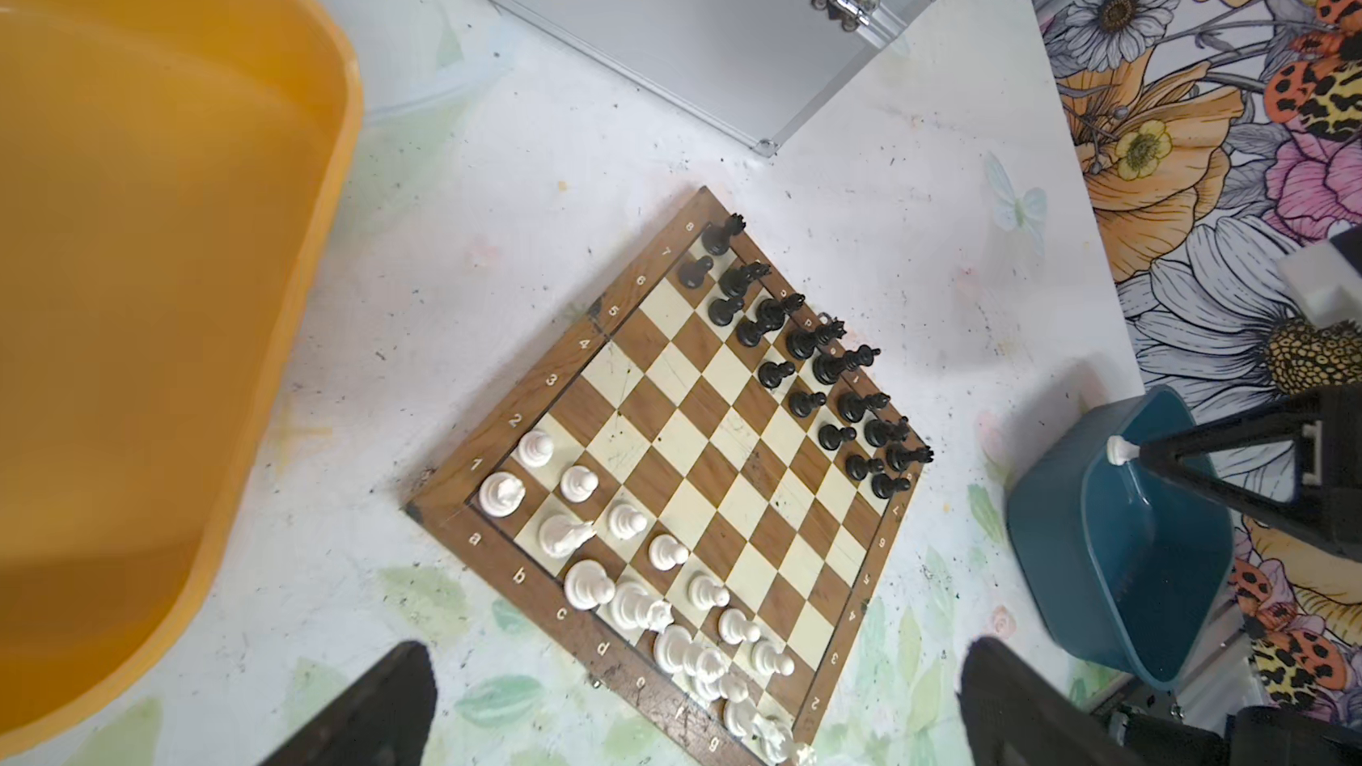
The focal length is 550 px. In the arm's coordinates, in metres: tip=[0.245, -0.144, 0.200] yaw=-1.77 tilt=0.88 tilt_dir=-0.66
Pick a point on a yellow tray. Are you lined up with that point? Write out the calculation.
Yellow tray: at (151, 80)
Going straight down, the gripper lands at: (509, 597)
Error right in the image ≈ -0.160 m
Error up in the image ≈ 0.195 m
Image right, in the arm's axes = (cos(yaw), sin(yaw)) = (cos(-1.77), sin(-1.77)) = (-0.198, -0.980)
Image up, in the arm's axes = (-sin(yaw), cos(yaw)) = (0.980, -0.198)
Move = error right × image right + error up × image up = -0.160 × (-0.198, -0.980) + 0.195 × (0.980, -0.198) = (0.223, 0.118) m
Target = tip + move = (0.245, -0.144) + (0.223, 0.118) = (0.468, -0.026) m
Length of the move = √(0.223² + 0.118²) = 0.252 m
Lined up (within 0.02 m)? 0.252 ≥ 0.02, so no
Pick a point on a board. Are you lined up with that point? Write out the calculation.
Board: at (653, 407)
Going straight down, the gripper lands at: (509, 597)
Error right in the image ≈ 0.066 m
Error up in the image ≈ 0.087 m
Image right, in the arm's axes = (cos(yaw), sin(yaw)) = (cos(-1.77), sin(-1.77)) = (-0.198, -0.980)
Image up, in the arm's axes = (-sin(yaw), cos(yaw)) = (0.980, -0.198)
Move = error right × image right + error up × image up = 0.066 × (-0.198, -0.980) + 0.087 × (0.980, -0.198) = (0.072, -0.082) m
Target = tip + move = (0.245, -0.144) + (0.072, -0.082) = (0.317, -0.226) m
Length of the move = √(0.072² + (-0.082)²) = 0.109 m
Lined up (within 0.02 m)? 0.109 ≥ 0.02, so no
